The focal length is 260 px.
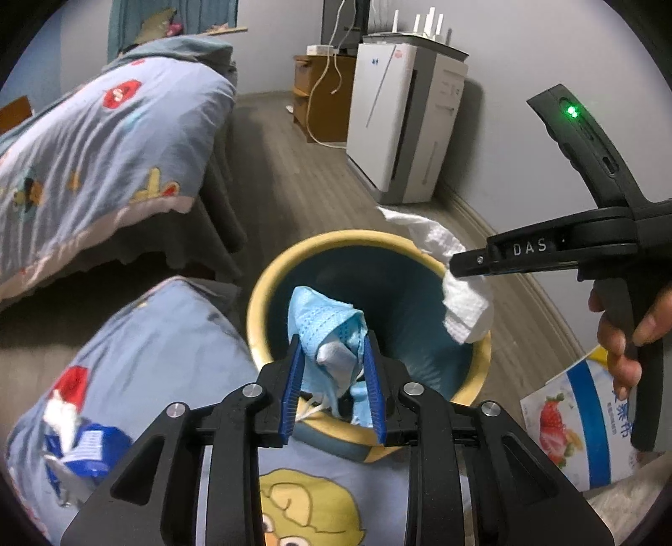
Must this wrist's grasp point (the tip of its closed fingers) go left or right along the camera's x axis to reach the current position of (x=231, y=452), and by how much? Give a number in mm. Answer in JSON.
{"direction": "left", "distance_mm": 26}

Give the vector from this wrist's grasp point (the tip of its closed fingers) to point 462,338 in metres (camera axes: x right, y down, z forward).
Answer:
(0.096, 0.012, 0.045)

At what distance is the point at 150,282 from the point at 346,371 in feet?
2.188

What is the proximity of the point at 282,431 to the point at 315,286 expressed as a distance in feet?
0.926

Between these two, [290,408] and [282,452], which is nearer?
[290,408]

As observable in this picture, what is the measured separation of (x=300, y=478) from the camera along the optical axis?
167 mm

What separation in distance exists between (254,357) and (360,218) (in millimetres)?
671

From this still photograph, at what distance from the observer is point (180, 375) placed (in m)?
0.215

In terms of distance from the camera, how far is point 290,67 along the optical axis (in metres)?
2.029

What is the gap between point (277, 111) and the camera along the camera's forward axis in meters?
1.756

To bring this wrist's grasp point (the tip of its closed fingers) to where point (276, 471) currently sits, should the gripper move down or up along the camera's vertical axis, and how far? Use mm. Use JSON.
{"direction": "down", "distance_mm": 129}

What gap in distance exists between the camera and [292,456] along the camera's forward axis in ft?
0.588

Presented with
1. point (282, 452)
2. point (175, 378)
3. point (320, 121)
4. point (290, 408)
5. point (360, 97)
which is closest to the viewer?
point (290, 408)

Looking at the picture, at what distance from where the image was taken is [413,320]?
38.7cm

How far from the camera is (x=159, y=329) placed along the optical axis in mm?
241

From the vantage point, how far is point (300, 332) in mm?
119

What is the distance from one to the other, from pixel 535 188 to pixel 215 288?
0.813 m

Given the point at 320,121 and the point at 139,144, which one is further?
the point at 320,121

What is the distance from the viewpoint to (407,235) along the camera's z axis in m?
0.777

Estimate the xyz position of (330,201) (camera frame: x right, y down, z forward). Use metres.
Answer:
(-0.020, -0.259, 0.860)

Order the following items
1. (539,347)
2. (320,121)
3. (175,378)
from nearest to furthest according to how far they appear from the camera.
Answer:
1. (175,378)
2. (539,347)
3. (320,121)

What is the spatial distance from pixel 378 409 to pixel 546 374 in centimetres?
70.7

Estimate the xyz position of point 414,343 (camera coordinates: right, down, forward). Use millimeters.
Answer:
(128, 108, 402)

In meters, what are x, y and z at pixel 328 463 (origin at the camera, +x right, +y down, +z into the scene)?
(-0.006, 0.157, 0.177)

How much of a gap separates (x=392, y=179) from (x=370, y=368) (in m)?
0.816

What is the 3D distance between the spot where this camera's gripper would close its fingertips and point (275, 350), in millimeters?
137

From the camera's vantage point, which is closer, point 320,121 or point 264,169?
point 264,169
